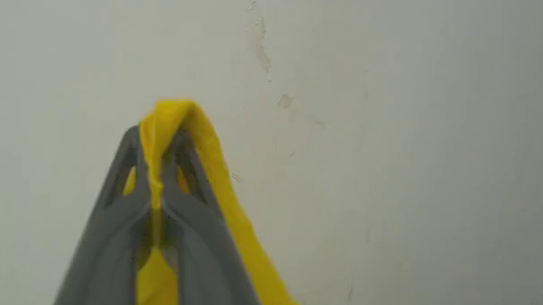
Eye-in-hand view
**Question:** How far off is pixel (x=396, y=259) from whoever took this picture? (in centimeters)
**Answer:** Its depth is about 58.0 centimeters.

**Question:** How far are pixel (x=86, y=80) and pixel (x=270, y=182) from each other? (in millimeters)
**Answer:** Close to 227 millimeters.

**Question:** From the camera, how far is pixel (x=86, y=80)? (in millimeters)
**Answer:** Maybe 423 millimeters.

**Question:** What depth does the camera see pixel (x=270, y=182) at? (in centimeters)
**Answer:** Roughly 50.8 centimeters.

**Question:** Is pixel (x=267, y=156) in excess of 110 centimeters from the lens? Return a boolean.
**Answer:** false

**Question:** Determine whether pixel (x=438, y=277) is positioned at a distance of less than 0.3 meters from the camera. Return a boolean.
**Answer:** false

